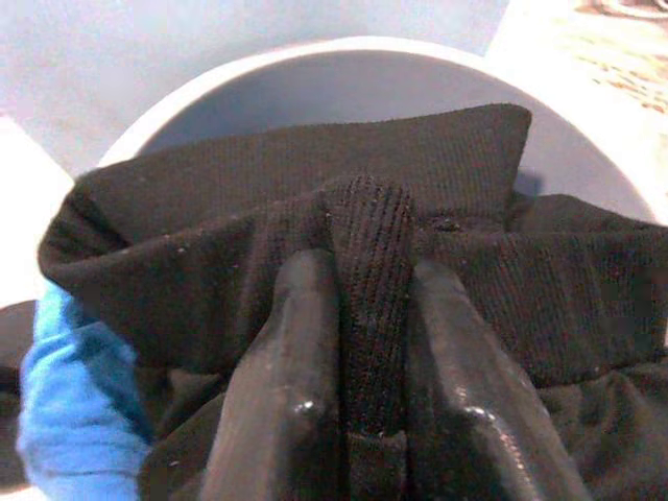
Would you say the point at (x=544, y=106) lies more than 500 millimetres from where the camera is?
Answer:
No
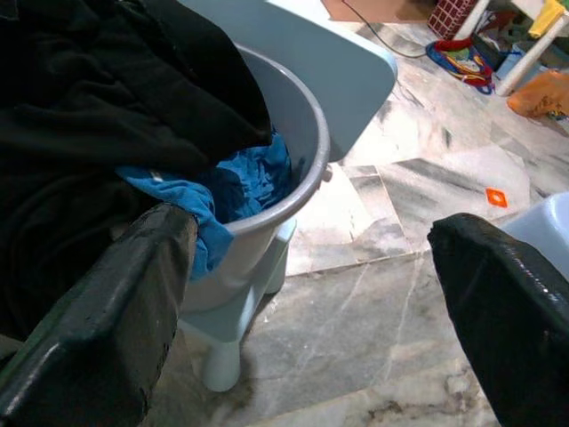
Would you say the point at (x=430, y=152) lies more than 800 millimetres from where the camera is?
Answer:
Yes
